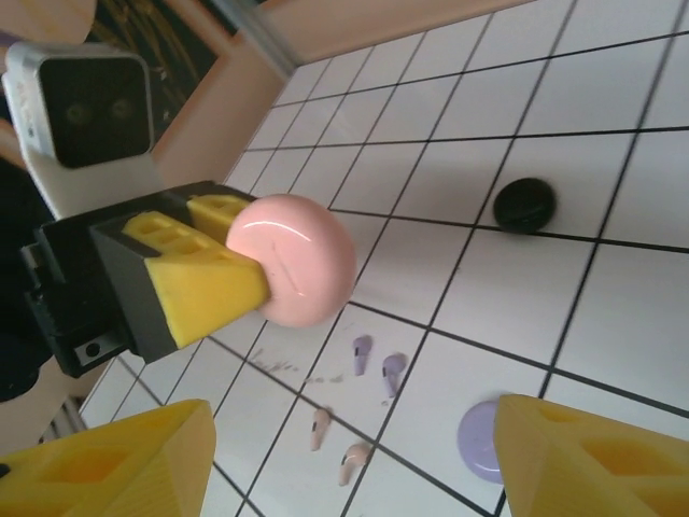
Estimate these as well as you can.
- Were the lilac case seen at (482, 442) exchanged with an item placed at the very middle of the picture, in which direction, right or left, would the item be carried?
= right
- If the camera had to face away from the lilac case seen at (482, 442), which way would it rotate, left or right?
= left
